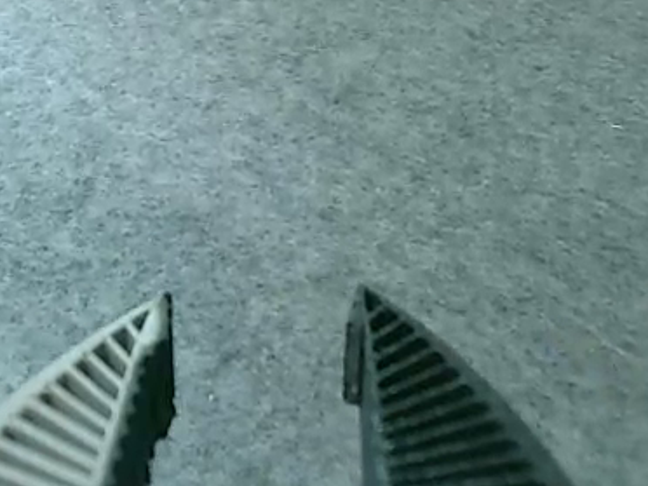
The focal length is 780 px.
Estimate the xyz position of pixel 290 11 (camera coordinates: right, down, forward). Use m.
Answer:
(-0.015, -0.102, 0.341)

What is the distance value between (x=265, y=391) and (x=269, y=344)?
0.051 ft

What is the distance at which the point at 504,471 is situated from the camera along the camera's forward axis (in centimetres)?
9.3

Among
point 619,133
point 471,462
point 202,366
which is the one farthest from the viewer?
point 619,133

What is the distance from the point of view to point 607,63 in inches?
13.40

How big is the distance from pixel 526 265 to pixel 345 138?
0.08 meters

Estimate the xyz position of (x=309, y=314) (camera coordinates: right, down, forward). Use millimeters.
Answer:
(-5, 23, 253)

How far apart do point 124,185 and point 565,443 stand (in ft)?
0.54

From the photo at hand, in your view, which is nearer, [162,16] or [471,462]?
[471,462]

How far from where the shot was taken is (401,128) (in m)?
0.31

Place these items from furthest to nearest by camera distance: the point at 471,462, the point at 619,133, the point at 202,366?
1. the point at 619,133
2. the point at 202,366
3. the point at 471,462

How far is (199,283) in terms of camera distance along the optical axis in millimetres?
255

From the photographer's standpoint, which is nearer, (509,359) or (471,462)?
(471,462)

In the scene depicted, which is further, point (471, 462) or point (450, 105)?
point (450, 105)

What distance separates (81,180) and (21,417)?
18.6 cm

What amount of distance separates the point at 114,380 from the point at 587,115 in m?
0.26

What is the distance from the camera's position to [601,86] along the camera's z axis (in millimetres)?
332

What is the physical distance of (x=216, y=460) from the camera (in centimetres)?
22.3

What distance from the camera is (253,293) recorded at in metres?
0.26

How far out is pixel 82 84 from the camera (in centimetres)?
30.2

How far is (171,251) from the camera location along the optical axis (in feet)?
0.86

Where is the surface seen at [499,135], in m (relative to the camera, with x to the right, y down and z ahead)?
(0.067, -0.042, 0.309)

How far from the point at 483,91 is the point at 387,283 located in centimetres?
10.5
